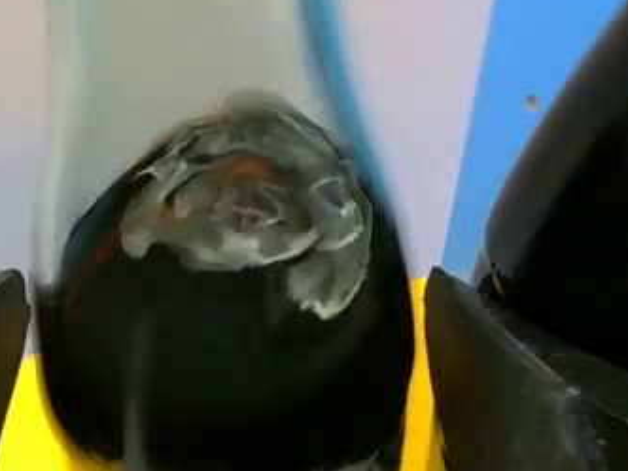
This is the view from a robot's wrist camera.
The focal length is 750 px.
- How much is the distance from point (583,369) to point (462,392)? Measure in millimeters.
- 31 mm
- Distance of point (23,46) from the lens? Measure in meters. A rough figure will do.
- 0.34 m
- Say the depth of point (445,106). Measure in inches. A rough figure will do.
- 16 in
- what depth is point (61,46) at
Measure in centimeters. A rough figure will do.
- 34 cm
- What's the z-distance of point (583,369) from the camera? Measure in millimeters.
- 97 mm
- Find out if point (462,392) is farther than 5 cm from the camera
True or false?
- true
